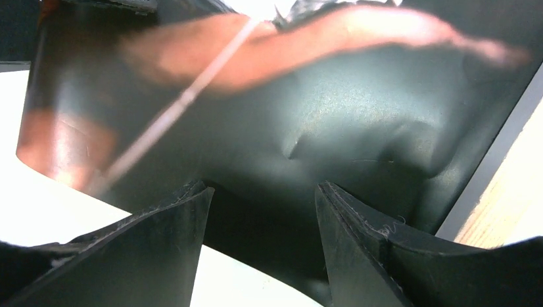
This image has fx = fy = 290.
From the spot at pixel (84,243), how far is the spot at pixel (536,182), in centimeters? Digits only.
16

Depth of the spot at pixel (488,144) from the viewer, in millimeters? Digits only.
125

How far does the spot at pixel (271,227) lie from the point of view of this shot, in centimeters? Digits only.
16

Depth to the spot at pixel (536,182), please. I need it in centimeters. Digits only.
12

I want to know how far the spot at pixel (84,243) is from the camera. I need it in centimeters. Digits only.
7

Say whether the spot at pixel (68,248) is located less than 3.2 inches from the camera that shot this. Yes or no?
Yes

